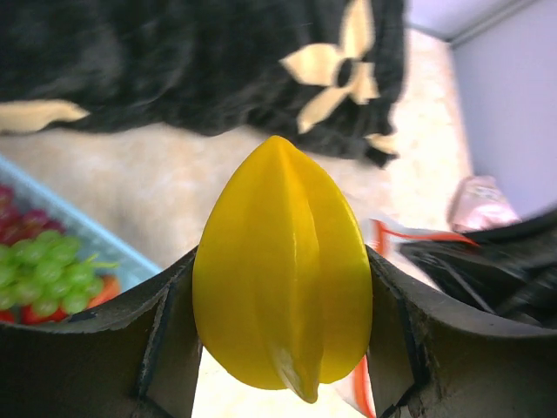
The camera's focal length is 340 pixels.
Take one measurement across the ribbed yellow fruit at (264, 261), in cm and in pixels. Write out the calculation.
Actual span: about 5.8 cm
Edges: (200, 243), (370, 291)
Span in pixels = sqrt((370 - 200)^2 + (291 - 243)^2) = 177 px
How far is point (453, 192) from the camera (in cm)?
71.7
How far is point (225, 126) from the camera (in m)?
0.388
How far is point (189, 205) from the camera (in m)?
0.407
